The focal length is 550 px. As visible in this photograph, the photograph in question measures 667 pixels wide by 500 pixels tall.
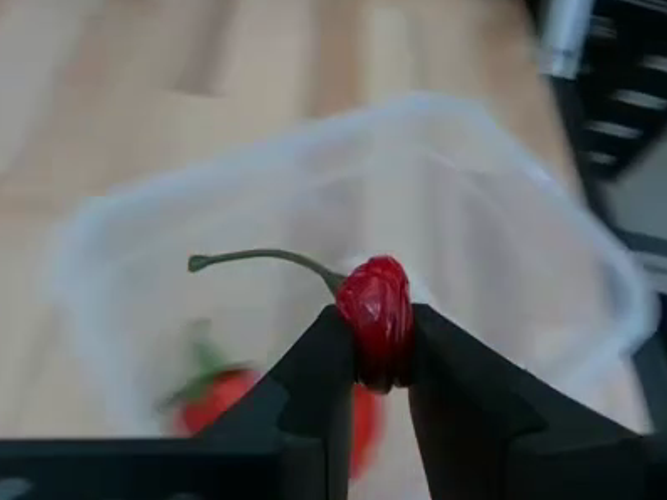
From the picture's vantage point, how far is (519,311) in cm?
27.6

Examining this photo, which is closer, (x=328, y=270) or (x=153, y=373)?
(x=153, y=373)

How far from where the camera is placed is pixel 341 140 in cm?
26.4

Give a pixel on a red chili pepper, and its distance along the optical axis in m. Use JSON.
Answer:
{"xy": [373, 306], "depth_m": 0.097}

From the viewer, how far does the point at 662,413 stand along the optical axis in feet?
0.866

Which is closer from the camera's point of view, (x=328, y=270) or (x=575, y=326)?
(x=328, y=270)

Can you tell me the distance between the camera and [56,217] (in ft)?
0.796

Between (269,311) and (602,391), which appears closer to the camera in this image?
(269,311)

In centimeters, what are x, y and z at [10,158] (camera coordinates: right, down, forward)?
(-15.3, -4.4, 25.3)

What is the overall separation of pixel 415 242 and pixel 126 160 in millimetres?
152

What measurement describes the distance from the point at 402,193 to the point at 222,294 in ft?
0.375

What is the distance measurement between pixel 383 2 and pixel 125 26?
0.194 meters

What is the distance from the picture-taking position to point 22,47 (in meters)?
0.294

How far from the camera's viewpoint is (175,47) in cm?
32.5

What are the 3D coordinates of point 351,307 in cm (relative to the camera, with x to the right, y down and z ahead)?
(0.3, 1.0, 9.8)

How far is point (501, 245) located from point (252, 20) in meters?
0.220

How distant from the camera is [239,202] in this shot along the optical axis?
0.272 metres

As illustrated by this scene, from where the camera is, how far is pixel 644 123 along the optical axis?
572mm
